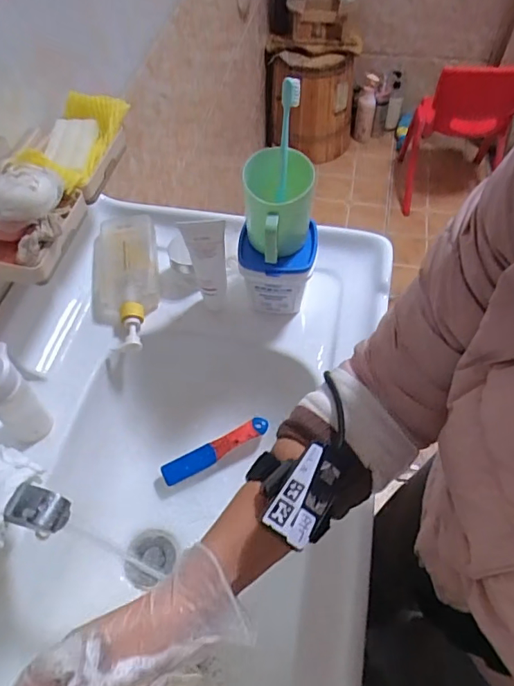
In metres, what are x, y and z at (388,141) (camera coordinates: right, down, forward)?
(0.625, -0.961, 2.355)

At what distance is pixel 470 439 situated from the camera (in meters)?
0.27

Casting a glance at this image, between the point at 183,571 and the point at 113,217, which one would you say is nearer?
the point at 183,571

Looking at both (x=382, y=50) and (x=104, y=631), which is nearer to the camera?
(x=104, y=631)

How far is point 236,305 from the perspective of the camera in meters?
0.68

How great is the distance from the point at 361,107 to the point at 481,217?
2111 mm

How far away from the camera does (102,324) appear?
2.224ft

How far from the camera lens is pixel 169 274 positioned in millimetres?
689

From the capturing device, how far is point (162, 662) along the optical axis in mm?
307

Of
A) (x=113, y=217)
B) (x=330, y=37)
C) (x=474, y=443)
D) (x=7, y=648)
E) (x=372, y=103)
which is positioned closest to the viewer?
(x=474, y=443)

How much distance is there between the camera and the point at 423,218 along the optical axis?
1.96 m

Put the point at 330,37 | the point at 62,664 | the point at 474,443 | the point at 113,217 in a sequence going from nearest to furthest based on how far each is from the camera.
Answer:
the point at 474,443 < the point at 62,664 < the point at 113,217 < the point at 330,37

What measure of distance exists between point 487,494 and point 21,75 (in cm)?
69.2

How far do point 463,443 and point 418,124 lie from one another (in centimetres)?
209.5

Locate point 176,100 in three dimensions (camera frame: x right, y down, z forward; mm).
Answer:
(-177, -537, 1095)

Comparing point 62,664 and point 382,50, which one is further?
point 382,50

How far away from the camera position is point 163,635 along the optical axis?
311 millimetres

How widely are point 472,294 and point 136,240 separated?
0.53m

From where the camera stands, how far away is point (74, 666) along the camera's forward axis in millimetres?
309

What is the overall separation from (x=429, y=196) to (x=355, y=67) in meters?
0.59

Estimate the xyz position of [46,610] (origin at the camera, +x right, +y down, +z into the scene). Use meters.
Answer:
(-0.235, 0.299, 0.554)

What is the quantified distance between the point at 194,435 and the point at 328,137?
1.81 metres

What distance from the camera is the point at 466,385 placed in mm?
292
